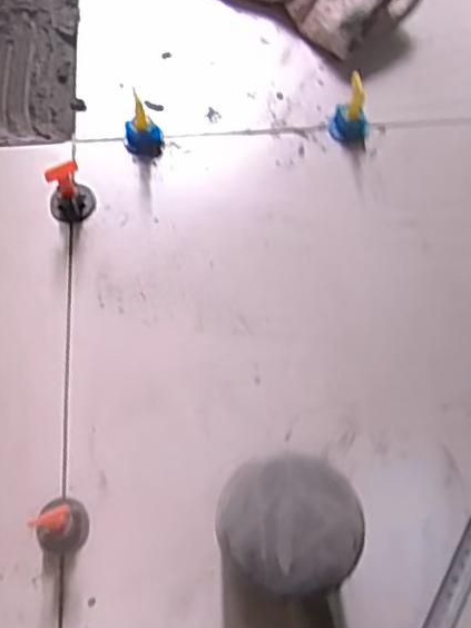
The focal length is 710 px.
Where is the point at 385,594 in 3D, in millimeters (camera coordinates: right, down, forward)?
(94, 176, 451)

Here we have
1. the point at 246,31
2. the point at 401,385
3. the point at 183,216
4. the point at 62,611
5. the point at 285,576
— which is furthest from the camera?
the point at 246,31

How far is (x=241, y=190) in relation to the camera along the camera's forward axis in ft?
1.849

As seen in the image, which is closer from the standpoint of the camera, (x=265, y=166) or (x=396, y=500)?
(x=396, y=500)

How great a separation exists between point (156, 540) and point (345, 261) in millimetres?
244

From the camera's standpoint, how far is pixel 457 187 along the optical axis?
22.15 inches

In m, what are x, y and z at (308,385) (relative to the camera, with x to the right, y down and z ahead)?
(0.052, 0.050, 0.502)

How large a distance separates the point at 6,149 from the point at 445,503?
1.426ft

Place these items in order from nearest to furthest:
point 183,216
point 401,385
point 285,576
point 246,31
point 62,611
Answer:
1. point 285,576
2. point 62,611
3. point 401,385
4. point 183,216
5. point 246,31

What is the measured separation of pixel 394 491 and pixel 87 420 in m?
0.216

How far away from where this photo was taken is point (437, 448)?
19.16 inches

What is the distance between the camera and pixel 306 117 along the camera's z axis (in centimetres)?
58.9

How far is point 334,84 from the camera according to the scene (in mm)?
602

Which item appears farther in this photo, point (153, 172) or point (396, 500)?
point (153, 172)

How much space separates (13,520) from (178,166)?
0.296 m

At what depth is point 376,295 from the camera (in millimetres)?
527

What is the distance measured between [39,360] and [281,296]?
0.186 m

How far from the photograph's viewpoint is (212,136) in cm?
58.7

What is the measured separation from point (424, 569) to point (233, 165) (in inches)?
12.99

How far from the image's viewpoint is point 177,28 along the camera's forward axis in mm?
634

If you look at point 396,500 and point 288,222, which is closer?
point 396,500

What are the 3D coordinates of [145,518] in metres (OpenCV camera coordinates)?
(-0.060, 0.135, 0.470)

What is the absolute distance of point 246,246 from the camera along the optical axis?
54.7 centimetres
